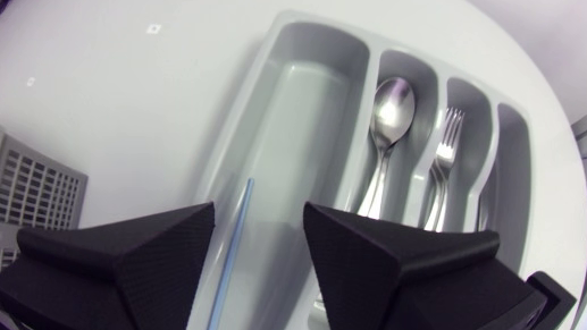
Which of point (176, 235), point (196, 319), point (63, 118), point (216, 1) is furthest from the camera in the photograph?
point (216, 1)

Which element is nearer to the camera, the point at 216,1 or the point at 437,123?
the point at 437,123

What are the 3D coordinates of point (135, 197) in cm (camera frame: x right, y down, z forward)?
(-13.8, 3.2, 19.8)

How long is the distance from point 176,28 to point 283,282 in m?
0.294

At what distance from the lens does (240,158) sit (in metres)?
0.190

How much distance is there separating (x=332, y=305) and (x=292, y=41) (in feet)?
0.662

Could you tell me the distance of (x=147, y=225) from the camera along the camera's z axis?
2.84 inches

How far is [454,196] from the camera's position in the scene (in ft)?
0.675

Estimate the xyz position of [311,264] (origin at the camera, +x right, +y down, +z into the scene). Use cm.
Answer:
(1.2, 6.1, 14.9)

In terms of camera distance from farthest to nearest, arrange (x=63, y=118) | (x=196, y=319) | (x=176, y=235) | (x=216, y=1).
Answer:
(x=216, y=1) > (x=63, y=118) > (x=196, y=319) > (x=176, y=235)

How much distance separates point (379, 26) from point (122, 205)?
13.52 inches

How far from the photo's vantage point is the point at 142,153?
8.24 inches

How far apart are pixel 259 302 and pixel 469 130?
24.2cm

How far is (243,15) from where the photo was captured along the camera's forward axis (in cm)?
26.4

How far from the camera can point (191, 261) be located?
0.308 ft

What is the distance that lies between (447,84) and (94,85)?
0.372 metres

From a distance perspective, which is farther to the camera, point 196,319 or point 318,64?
point 318,64

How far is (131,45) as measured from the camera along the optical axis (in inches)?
9.61

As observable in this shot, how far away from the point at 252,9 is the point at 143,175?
0.741 feet

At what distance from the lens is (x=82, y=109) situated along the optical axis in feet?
0.712

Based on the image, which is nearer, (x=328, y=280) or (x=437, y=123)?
(x=328, y=280)

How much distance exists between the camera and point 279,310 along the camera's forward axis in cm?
16.8

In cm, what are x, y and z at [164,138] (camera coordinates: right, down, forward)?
(-11.8, -2.3, 21.5)
